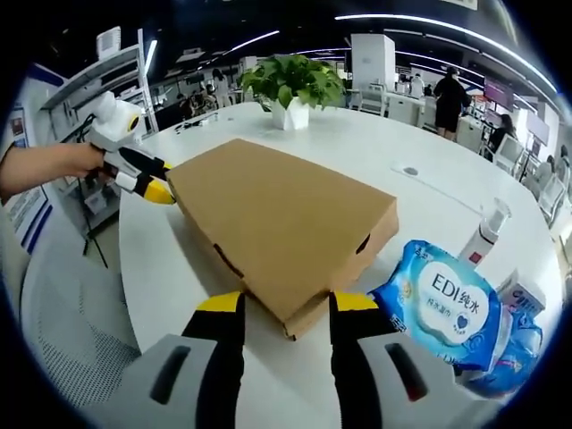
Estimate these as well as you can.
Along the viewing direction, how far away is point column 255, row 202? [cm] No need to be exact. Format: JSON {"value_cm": 17}
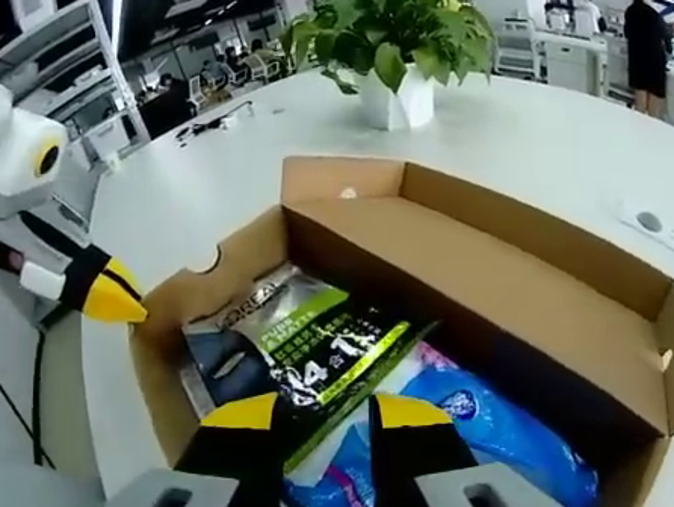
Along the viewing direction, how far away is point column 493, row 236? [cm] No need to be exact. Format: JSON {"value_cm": 27}
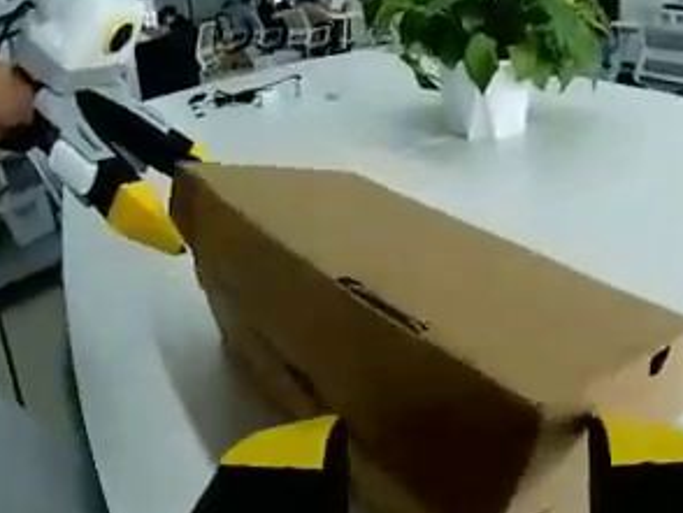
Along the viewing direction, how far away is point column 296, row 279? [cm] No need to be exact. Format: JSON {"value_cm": 17}
